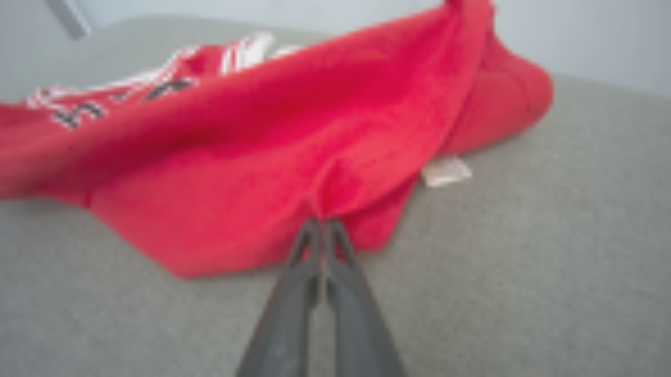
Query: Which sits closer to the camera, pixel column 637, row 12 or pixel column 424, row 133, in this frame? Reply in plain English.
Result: Depth-wise, of pixel column 637, row 12 and pixel column 424, row 133, the nearer is pixel column 424, row 133.
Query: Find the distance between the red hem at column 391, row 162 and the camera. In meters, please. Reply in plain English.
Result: The estimated depth of the red hem at column 391, row 162 from the camera is 0.125 m.
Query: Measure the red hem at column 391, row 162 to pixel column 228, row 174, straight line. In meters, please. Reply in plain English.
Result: The distance separating the red hem at column 391, row 162 and pixel column 228, row 174 is roughly 0.083 m.
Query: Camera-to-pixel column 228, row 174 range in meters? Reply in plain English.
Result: Measured from the camera, pixel column 228, row 174 is 0.148 m away.
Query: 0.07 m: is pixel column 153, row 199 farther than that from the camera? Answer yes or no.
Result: yes
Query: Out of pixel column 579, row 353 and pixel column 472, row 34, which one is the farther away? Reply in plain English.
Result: Checking pixel column 579, row 353 against pixel column 472, row 34, the farther from the camera turns out to be pixel column 472, row 34.
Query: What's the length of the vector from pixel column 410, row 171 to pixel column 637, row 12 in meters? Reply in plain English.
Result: A string stretched from pixel column 410, row 171 to pixel column 637, row 12 would measure 0.374 m.
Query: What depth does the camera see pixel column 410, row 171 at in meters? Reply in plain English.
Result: The photo places pixel column 410, row 171 at a depth of 0.123 m.
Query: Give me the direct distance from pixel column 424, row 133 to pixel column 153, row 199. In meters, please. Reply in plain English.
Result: Straight-line distance, pixel column 424, row 133 to pixel column 153, row 199: 0.140 m.
